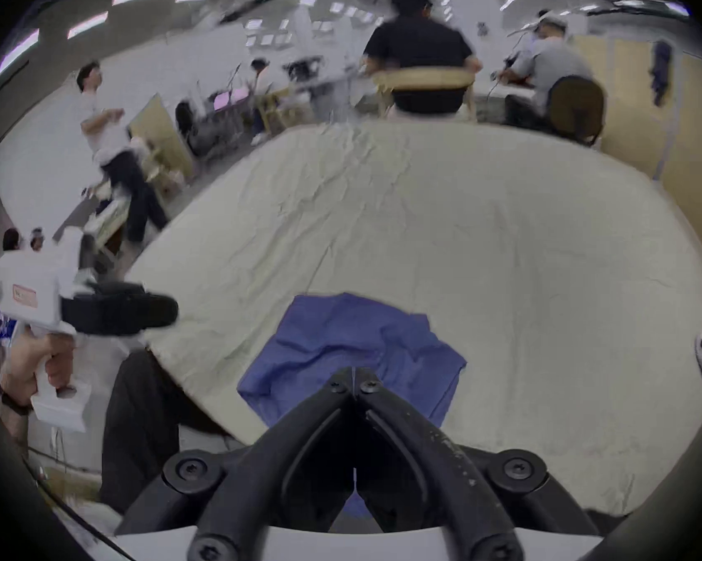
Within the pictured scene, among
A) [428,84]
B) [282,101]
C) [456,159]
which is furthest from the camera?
[282,101]

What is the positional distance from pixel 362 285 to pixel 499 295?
203 millimetres

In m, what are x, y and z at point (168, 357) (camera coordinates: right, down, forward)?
(-0.343, 0.149, 0.345)

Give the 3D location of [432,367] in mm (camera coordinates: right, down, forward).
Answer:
(88, 96, 237)

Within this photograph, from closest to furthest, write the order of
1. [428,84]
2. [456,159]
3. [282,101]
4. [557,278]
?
[557,278] → [456,159] → [428,84] → [282,101]

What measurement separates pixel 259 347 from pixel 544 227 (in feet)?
1.771

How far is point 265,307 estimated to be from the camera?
1.213 feet

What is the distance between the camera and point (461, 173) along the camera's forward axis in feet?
1.612

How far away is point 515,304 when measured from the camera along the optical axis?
0.276 m

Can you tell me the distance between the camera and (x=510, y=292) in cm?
28.9

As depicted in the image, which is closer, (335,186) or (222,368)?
(222,368)

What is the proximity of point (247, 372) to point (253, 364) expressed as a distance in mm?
15

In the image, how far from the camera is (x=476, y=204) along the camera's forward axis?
0.413 metres

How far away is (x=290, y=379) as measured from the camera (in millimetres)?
265

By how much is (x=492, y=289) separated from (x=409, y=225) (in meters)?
0.188

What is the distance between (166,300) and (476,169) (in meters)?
0.657

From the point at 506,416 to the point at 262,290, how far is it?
40.5 centimetres

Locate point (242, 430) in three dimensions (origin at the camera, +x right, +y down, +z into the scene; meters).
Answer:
(-0.145, 0.202, 0.255)

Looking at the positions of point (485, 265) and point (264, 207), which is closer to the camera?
point (485, 265)

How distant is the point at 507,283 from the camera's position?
298 mm

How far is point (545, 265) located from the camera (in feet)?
0.971

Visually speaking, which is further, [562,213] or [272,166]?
[272,166]

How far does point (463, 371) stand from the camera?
24.5cm
